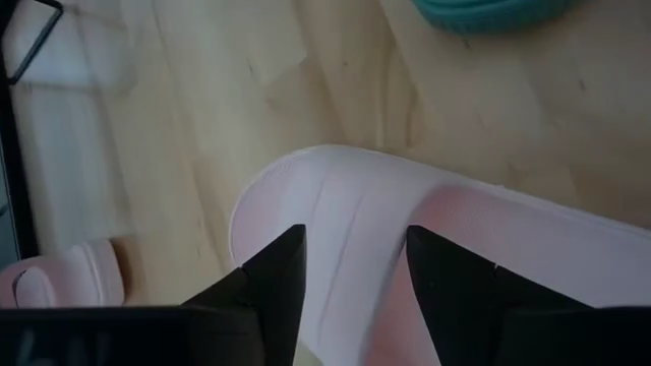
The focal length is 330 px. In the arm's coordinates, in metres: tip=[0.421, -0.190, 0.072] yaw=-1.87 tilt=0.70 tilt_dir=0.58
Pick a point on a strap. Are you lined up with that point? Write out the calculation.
Strap: at (351, 264)
Spot straight below the gripper: (385, 238)
Gap right in the picture ~ -0.015 m
Gap up in the picture ~ -0.012 m
Picture right, in the arm's axes = (cos(yaw), sin(yaw)) = (cos(-1.87), sin(-1.87)) = (-0.295, -0.956)
Picture up, in the arm's axes = (-sin(yaw), cos(yaw)) = (0.956, -0.295)
Move = gap right * picture right + gap up * picture up = -0.015 * (-0.295, -0.956) + (-0.012) * (0.956, -0.295) = (-0.007, 0.018) m
New position = tip + move = (0.421, -0.190) + (-0.007, 0.018) = (0.414, -0.172) m
Distance to move = sqrt((-0.007)**2 + 0.018**2) = 0.019 m
Lined up (within 0.02 m)? 0.019 < 0.02, so yes
